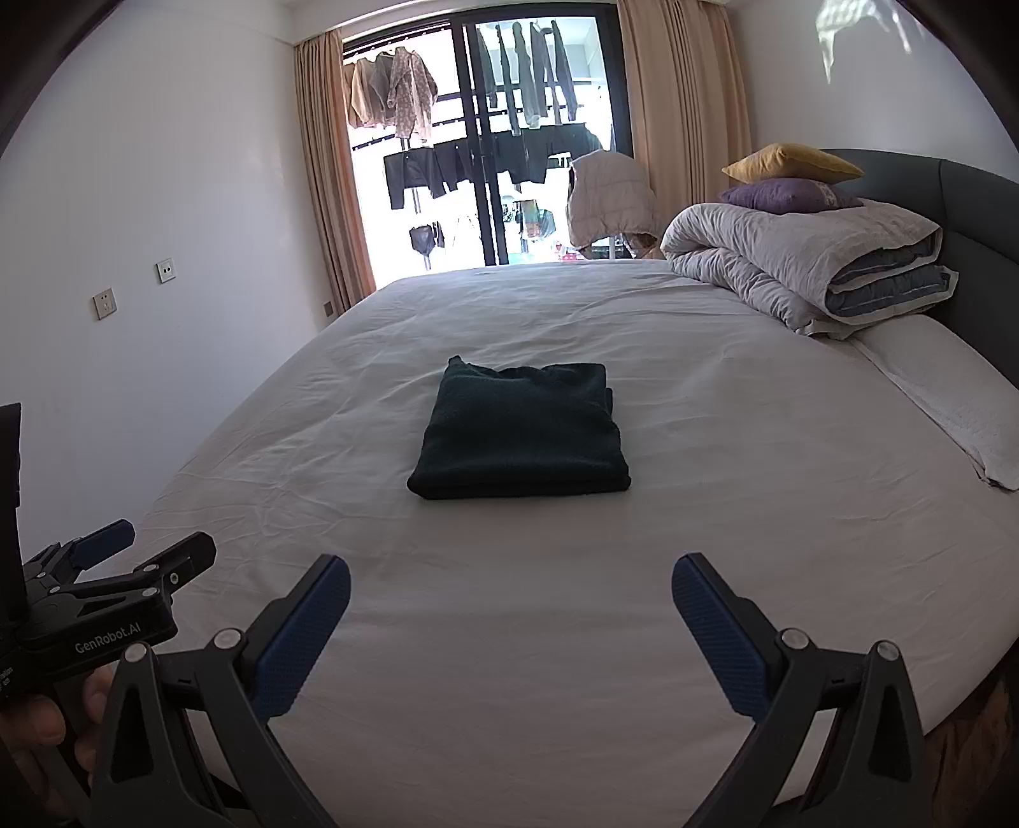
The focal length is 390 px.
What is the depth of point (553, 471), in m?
0.42
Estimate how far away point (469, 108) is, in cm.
204.9
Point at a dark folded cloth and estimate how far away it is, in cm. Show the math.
Location: (519, 433)
Edges: (426, 429), (615, 423)
Apparent size = √((615 − 426)² + (429 − 423)²) = 189 px
Actual size ≈ 23.1 cm
Depth = focal length × actual size / apparent size = 390 × 23.1 / 189 = 47.7 cm
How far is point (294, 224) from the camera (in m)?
1.88
